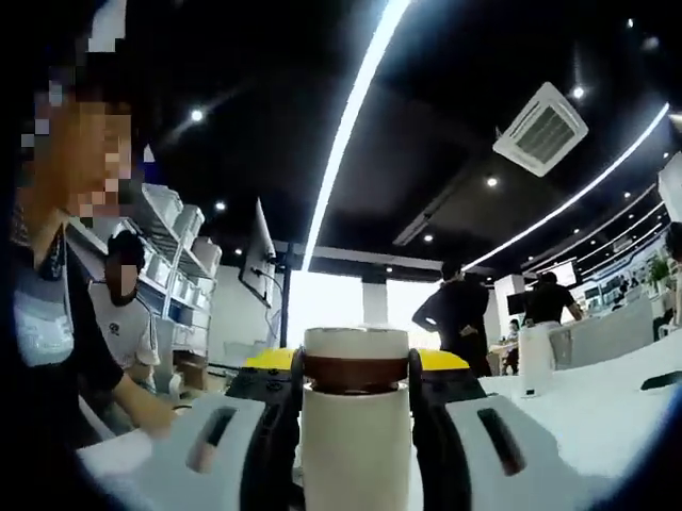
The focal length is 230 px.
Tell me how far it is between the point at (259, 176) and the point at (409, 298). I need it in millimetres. 4353 millimetres
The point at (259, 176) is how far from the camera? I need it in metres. 2.709 metres
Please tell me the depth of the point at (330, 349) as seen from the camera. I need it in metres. 0.096 metres
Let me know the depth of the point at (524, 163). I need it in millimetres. 1812 millimetres
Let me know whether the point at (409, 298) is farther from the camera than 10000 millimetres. no
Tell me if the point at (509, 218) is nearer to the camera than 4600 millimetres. yes
